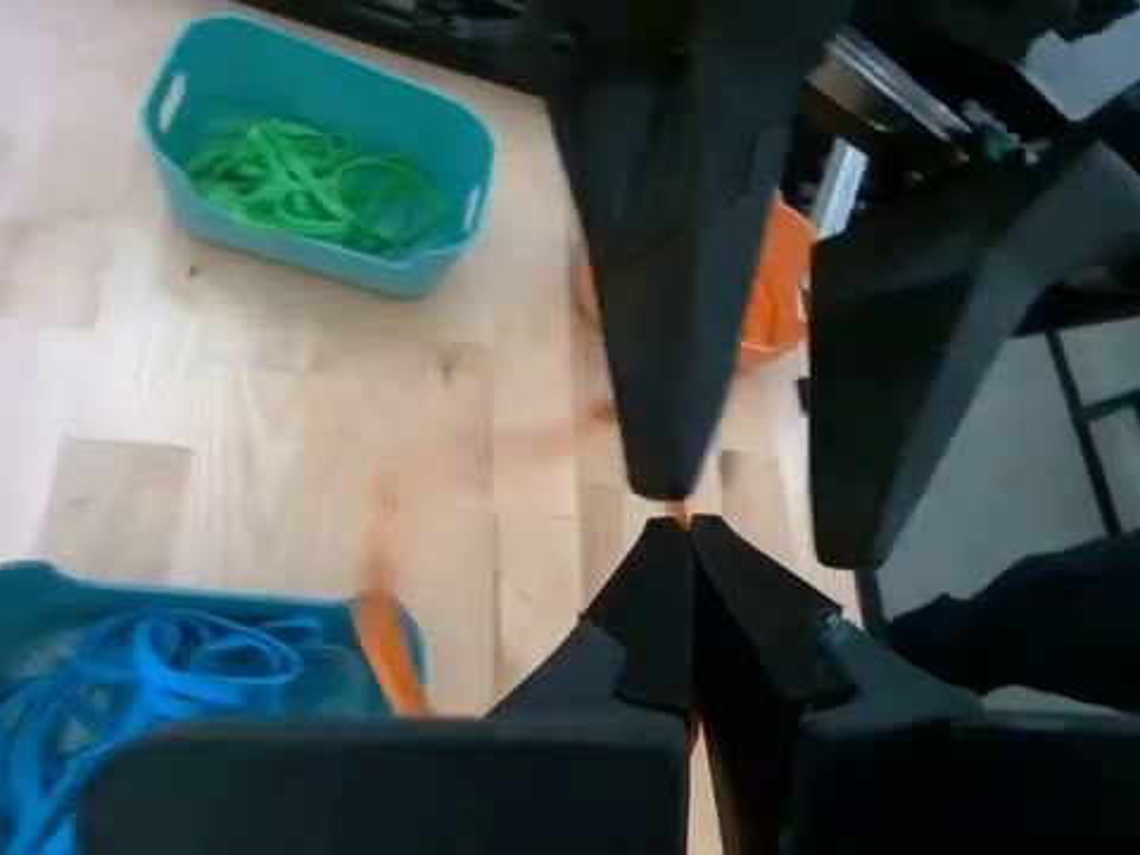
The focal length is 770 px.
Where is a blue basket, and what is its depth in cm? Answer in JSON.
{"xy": [245, 72], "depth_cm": 38.7}
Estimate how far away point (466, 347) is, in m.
0.42
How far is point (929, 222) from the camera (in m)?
0.14
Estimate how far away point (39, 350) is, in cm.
33.2
